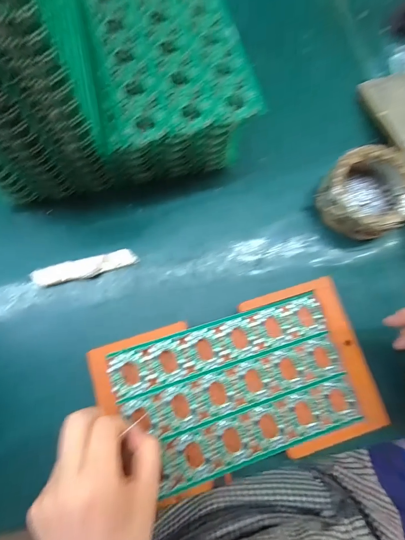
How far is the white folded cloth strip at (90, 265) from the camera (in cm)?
30.4
